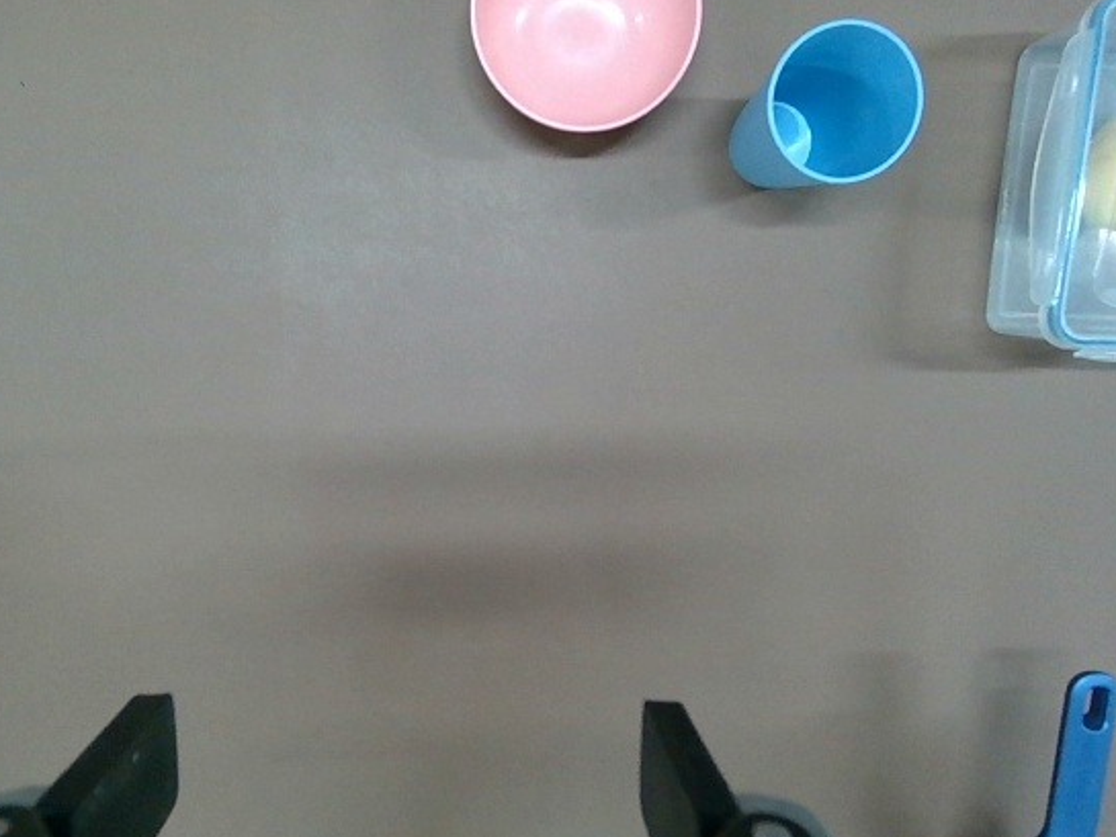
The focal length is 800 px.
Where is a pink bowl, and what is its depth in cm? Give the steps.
Position in the image: (586, 27)
Opposite edges: (471, 33), (699, 33)
Size in the image = 699 − 471 = 228 px
True size ≈ 13.6 cm
Depth = focal length × true size / size in the image = 800 × 13.6 / 228 = 47.7 cm
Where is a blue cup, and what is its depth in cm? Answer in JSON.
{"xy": [842, 103], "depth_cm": 47.9}
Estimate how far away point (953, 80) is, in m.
0.519
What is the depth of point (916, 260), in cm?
53.4
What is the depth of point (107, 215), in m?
0.527
